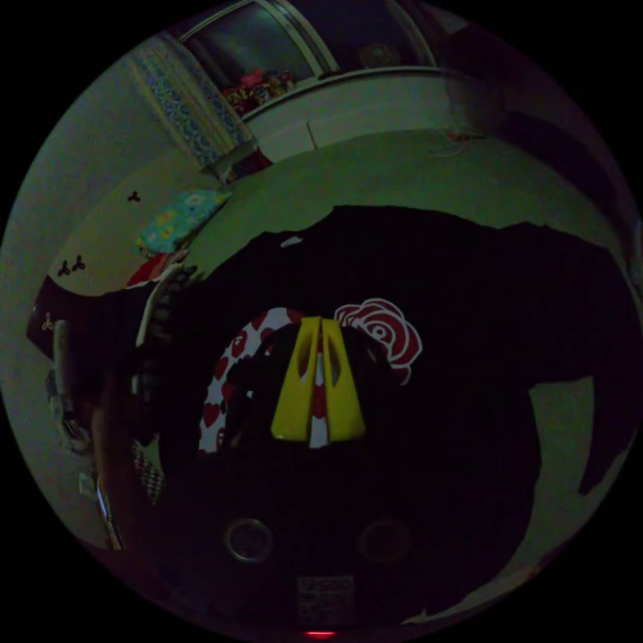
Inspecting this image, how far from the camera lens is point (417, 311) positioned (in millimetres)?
224

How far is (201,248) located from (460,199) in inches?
38.38

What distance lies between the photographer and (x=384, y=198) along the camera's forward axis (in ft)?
1.24

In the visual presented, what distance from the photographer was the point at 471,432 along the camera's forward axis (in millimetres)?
138

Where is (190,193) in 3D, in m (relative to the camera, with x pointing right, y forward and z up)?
(-0.977, 0.951, 0.981)

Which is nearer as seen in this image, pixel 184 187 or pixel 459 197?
pixel 459 197

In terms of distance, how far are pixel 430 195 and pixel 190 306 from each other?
683 millimetres

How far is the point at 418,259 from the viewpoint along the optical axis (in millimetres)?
253

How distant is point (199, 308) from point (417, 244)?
51.7 centimetres

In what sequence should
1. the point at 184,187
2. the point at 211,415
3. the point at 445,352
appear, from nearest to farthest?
the point at 445,352 < the point at 211,415 < the point at 184,187

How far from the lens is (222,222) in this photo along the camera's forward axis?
0.79 m

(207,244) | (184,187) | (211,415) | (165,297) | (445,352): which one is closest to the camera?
(445,352)

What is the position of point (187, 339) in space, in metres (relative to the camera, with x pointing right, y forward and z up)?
(-0.345, 0.398, -0.027)

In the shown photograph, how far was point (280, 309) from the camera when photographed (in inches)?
12.62

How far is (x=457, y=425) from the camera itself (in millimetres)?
149

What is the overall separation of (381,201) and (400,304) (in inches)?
12.07

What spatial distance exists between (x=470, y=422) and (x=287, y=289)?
1.108ft

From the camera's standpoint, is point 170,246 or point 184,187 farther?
point 184,187

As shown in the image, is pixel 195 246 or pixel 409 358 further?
pixel 195 246

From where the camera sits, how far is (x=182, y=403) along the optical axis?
1.049 feet

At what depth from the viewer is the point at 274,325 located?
1.019ft

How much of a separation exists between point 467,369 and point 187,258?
1125 millimetres

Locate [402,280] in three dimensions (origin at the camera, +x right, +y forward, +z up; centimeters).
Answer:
(11.2, 25.2, 6.9)
